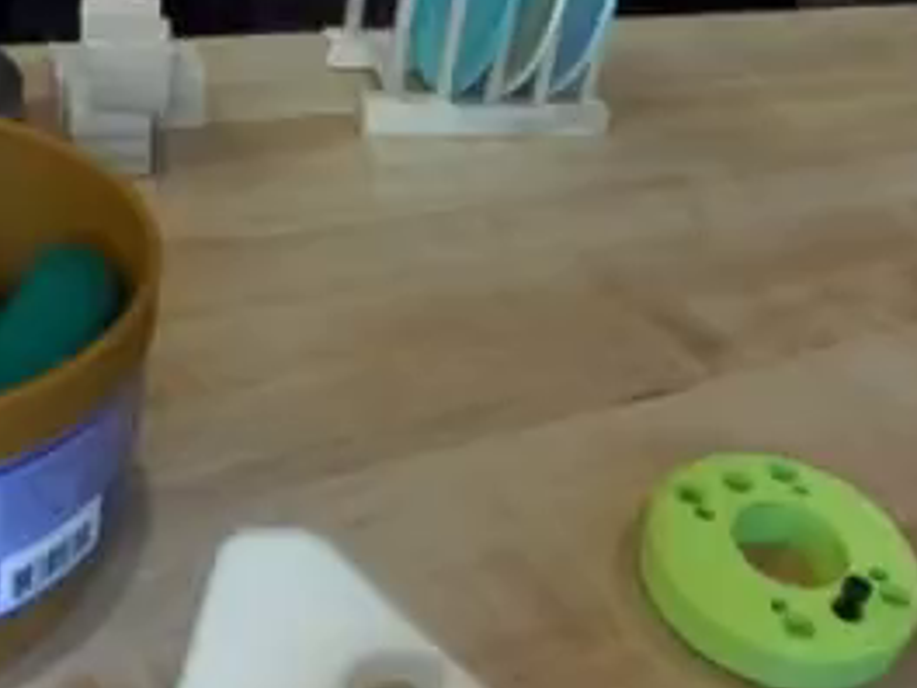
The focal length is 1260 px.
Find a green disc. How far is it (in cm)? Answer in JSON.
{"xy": [779, 575], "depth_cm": 40.7}
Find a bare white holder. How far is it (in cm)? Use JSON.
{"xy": [404, 109], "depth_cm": 59.2}
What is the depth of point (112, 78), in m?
0.493
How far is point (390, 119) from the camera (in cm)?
59.2
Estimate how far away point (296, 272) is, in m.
0.491
